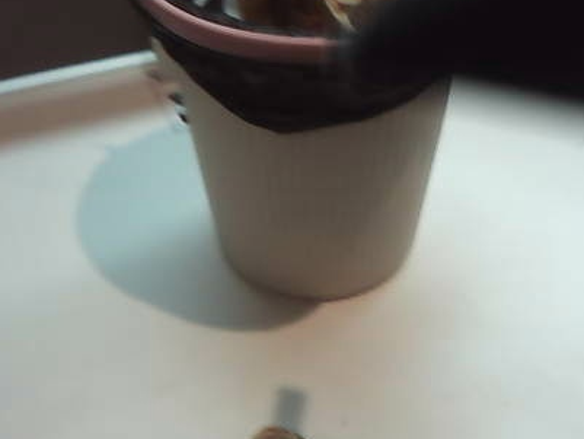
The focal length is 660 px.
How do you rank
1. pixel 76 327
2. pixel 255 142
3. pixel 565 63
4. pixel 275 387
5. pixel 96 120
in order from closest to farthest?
pixel 565 63, pixel 255 142, pixel 275 387, pixel 76 327, pixel 96 120

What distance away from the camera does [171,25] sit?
0.406 metres

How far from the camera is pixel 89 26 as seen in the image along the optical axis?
2.600ft

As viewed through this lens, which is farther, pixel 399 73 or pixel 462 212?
pixel 462 212

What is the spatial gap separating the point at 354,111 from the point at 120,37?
1.634 ft

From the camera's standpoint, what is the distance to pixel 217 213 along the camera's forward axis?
0.561m

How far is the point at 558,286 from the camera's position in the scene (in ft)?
1.904

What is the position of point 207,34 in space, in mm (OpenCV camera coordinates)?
(-48, -106, 391)

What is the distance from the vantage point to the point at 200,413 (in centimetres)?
49.8

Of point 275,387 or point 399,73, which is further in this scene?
point 275,387

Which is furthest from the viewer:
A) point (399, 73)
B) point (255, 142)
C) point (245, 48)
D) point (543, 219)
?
point (543, 219)

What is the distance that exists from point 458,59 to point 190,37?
23.3cm

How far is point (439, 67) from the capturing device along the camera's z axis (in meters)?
0.207

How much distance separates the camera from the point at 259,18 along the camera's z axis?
443mm

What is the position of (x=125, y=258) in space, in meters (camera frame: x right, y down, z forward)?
(-0.153, 0.037, 0.618)

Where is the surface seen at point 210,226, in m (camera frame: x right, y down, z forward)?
(-0.079, 0.007, 0.647)

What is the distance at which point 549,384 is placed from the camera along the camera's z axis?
508mm

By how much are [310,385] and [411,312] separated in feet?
0.372

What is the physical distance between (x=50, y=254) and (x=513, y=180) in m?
0.465

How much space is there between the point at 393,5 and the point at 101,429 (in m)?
0.401

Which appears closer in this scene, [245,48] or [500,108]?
[245,48]

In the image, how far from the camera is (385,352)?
1.752ft

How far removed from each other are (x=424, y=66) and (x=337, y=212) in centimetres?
28.4
